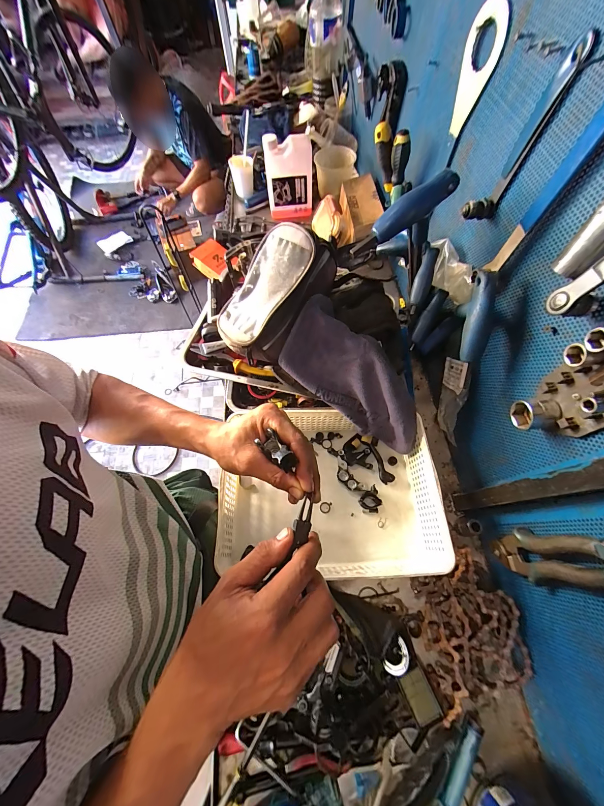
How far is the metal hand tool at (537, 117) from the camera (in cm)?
32.0
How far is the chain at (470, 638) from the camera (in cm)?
40.0
